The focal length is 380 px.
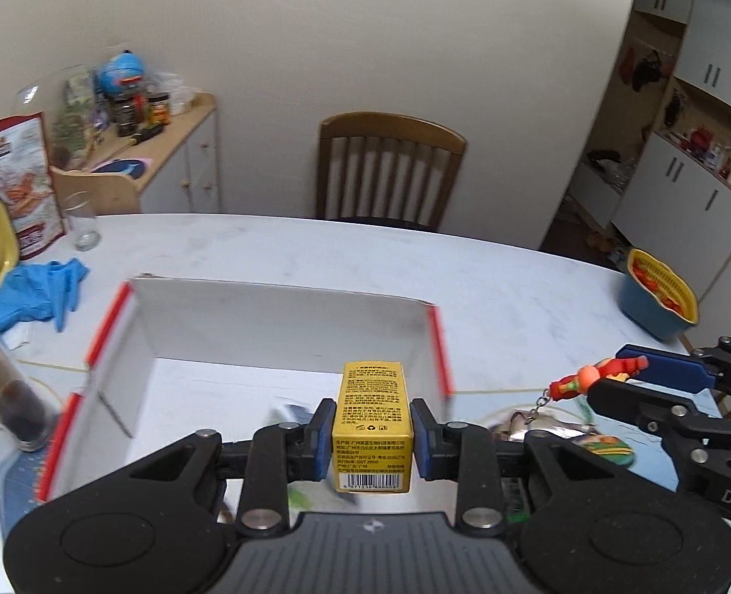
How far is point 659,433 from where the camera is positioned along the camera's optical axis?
0.112 metres

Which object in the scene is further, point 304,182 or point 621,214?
point 621,214

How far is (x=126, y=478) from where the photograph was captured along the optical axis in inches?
2.41

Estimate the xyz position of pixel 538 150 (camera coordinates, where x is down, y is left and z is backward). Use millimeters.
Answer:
(-536, -618, -1184)

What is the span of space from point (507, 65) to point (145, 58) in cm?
111.5

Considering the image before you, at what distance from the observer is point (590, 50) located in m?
0.904

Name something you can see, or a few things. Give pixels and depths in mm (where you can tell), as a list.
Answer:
- yellow basket (659,297)
- glass (82,221)
- small yellow carton (373,425): 131 mm
- wooden chair (389,171): 1180 mm
- keychain (593,375): 155 mm
- blue glove (39,292)

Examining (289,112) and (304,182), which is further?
(304,182)

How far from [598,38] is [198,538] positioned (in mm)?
1483

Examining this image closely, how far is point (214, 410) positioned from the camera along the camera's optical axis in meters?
0.331

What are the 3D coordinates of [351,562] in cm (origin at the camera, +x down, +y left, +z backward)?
(3.9, 0.2, -4.6)

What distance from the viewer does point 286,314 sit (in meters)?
0.330

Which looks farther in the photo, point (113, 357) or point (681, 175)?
point (681, 175)

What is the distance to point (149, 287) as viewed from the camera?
29.9 cm

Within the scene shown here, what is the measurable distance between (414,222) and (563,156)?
63.7 centimetres

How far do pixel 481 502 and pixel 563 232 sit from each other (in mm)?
2812

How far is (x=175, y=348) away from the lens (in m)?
0.352

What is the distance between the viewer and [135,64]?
763 mm
